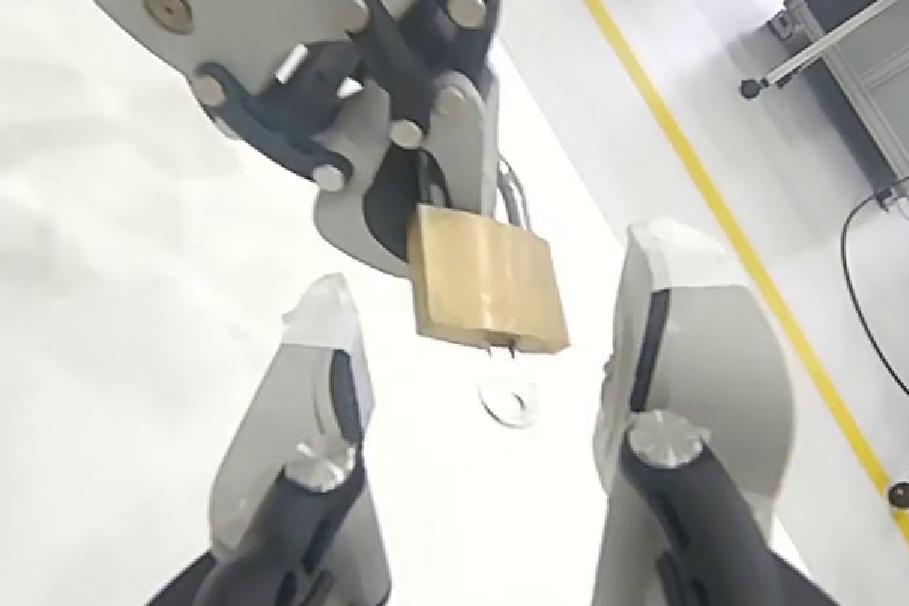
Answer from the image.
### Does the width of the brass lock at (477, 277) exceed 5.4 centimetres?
no

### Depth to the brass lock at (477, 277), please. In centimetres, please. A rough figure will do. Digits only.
16

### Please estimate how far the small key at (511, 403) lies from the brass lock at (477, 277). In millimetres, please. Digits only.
229

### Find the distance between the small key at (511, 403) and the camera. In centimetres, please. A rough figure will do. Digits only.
38

